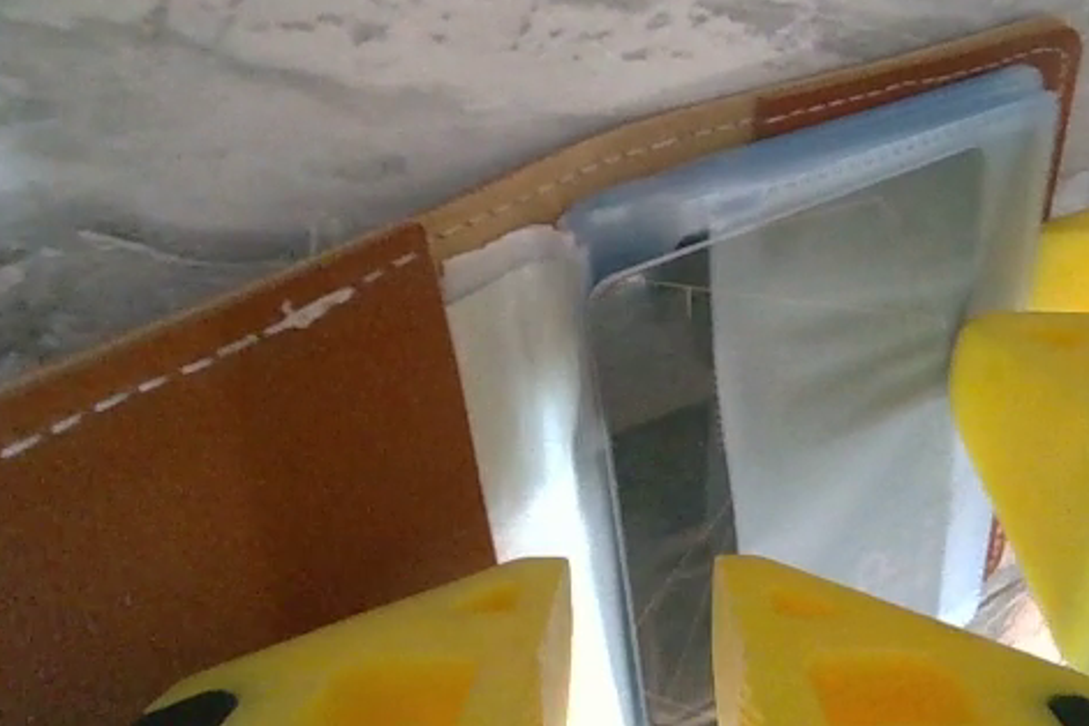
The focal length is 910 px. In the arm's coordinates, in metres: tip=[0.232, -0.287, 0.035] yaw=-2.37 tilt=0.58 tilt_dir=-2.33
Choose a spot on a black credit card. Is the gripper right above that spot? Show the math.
Black credit card: at (664, 472)
Going straight down, the gripper lands at: (600, 559)
Gap right in the image ≈ 0.007 m
Gap up in the image ≈ 0.009 m
Image right, in the arm's axes = (cos(yaw), sin(yaw)) = (cos(-2.37), sin(-2.37)) = (-0.717, -0.697)
Image up, in the arm's axes = (-sin(yaw), cos(yaw)) = (0.697, -0.717)
Move = gap right × image right + gap up × image up = 0.007 × (-0.717, -0.697) + 0.009 × (0.697, -0.717) = (0.001, -0.011) m
Target = tip + move = (0.232, -0.287) + (0.001, -0.011) = (0.233, -0.298) m
Length of the move = √(0.001² + (-0.011)²) = 0.011 m
Lined up (within 0.02 m)? 0.011 < 0.02, so yes
